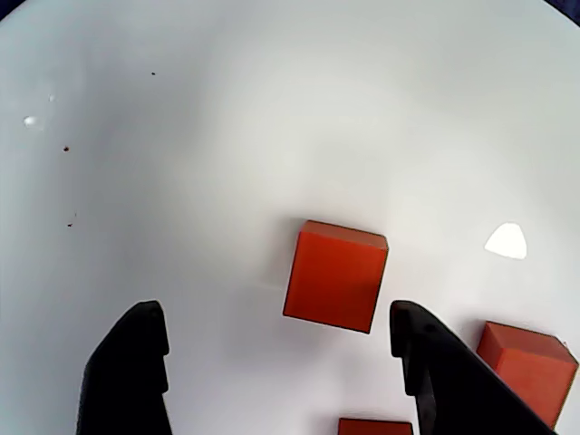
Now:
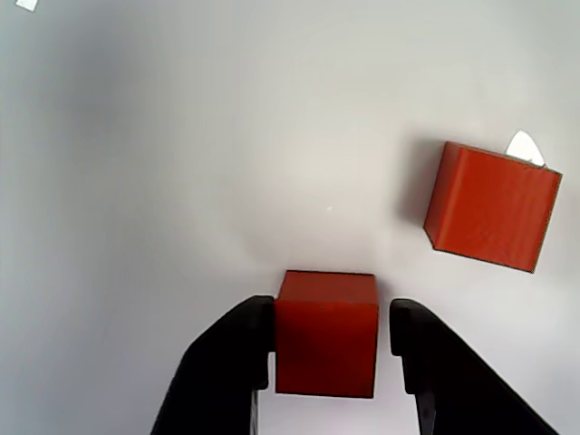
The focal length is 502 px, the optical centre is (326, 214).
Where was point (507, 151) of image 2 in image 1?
[530, 315]
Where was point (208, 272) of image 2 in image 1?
[286, 407]
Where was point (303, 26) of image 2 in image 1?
[370, 212]
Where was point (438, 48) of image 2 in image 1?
[484, 233]
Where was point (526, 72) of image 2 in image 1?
[554, 247]
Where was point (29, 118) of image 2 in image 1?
[103, 263]
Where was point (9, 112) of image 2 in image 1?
[79, 253]
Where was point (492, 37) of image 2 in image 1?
[530, 219]
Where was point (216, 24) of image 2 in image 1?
[289, 203]
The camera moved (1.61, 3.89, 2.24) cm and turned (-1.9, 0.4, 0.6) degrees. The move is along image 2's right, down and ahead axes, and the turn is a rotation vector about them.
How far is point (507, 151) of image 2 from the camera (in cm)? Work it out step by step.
In image 1: (530, 315)
Lens distortion: too large to triangulate
Estimated depth ≈ 10.9 cm
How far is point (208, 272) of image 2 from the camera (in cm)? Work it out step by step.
In image 1: (286, 407)
Lens distortion: too large to triangulate
Estimated depth ≈ 11.7 cm
